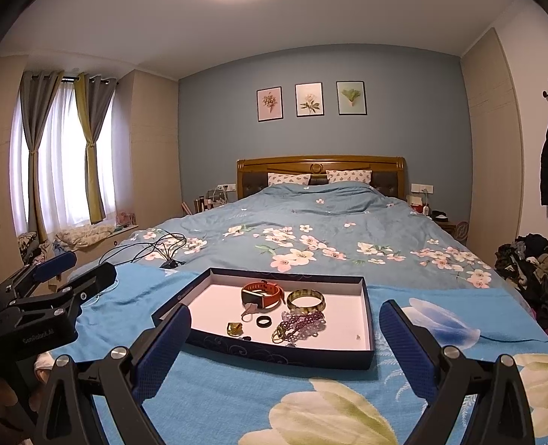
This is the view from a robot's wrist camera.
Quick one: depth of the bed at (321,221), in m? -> 1.2 m
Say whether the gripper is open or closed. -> The gripper is open, with its two jaws spread wide apart.
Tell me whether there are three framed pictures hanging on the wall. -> Yes, there are three.
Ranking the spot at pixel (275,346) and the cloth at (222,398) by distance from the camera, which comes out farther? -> the spot at pixel (275,346)
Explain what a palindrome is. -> A palindrome is a word or phrase that reads the same forwards and backwards, such as "level".
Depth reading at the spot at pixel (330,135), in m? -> 2.3 m
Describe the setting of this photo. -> It is a bedroom with a grey-blue wall and curtained windows.
